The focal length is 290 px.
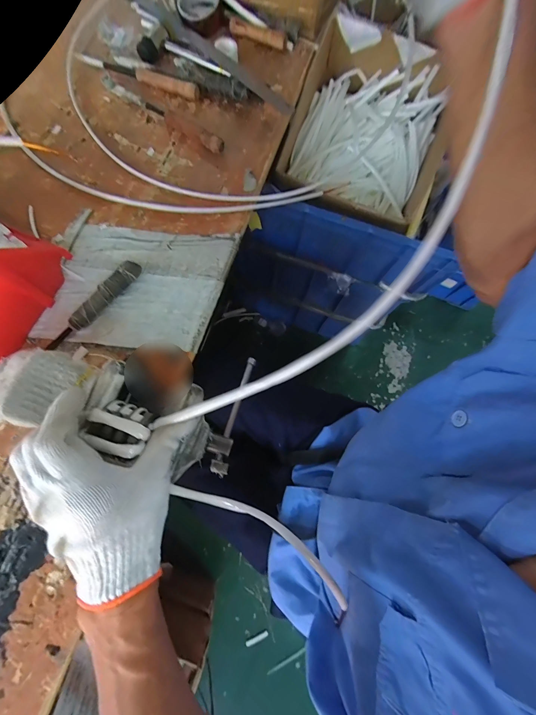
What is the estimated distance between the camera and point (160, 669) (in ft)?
0.683

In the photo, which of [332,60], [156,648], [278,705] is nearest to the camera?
[156,648]

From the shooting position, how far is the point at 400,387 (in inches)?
51.31

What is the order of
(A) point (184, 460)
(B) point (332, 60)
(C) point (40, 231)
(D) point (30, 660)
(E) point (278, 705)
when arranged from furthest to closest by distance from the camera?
(E) point (278, 705)
(B) point (332, 60)
(C) point (40, 231)
(D) point (30, 660)
(A) point (184, 460)

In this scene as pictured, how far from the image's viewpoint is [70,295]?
441 mm

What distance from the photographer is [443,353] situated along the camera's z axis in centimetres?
137.5

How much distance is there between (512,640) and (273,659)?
1254 millimetres

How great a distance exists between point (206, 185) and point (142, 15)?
1.643ft

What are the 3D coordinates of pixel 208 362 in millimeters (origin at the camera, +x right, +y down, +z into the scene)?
(-309, 28, 1472)

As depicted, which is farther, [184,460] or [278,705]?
[278,705]

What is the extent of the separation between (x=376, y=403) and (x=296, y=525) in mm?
924

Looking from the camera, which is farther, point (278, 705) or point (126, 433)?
point (278, 705)

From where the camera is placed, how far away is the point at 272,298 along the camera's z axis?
1157 mm

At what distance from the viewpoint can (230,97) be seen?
583 mm

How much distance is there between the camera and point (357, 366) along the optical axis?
1319 mm

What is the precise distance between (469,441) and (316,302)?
78.5cm

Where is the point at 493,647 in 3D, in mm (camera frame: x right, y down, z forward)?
(122, 157, 155)

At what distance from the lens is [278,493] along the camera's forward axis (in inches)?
20.98

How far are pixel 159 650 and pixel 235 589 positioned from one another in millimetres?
1055

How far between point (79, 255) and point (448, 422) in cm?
57.6

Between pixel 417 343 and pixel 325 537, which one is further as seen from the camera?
pixel 417 343

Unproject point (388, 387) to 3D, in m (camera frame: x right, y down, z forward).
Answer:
(0.549, 0.137, 1.299)

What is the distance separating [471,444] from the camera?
11.26 inches
